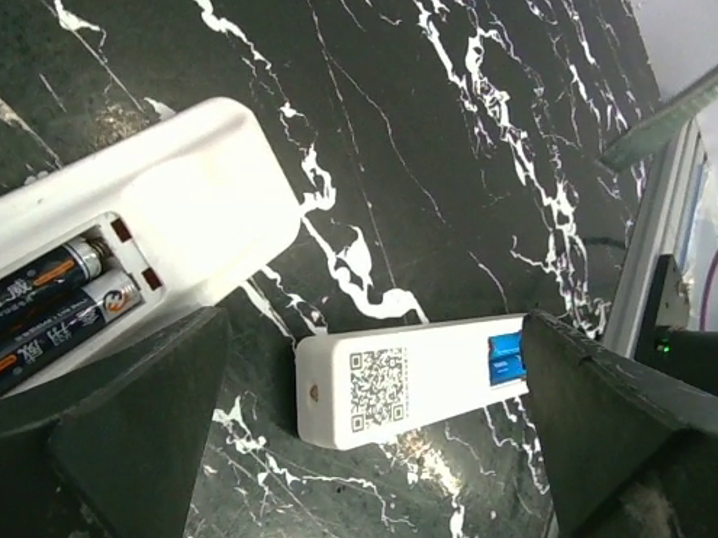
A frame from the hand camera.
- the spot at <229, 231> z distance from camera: 6.0 in
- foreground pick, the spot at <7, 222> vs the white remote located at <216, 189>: the spot at <7, 222>
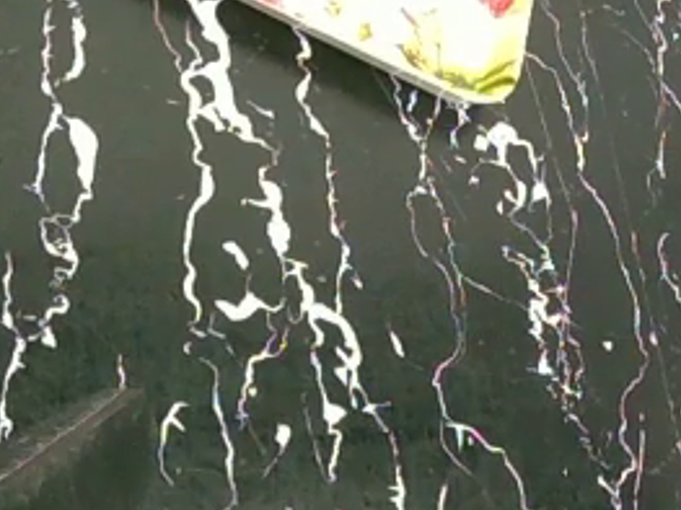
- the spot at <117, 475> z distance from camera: 5.5 in
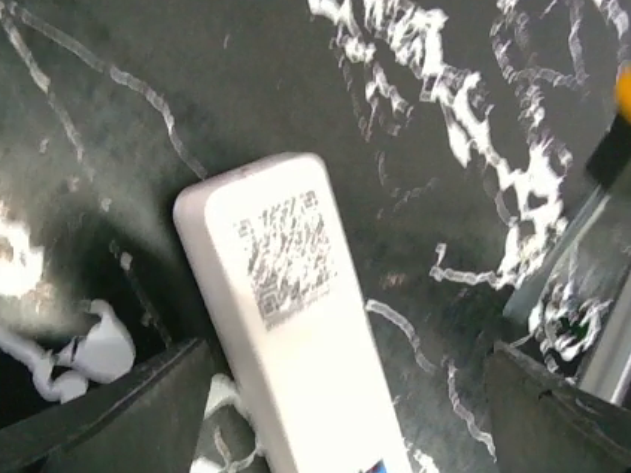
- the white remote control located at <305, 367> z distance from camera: 5.9 in
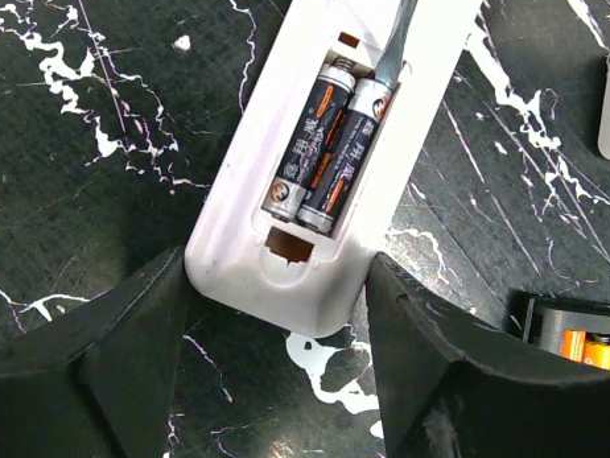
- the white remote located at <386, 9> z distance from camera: 5.1 in
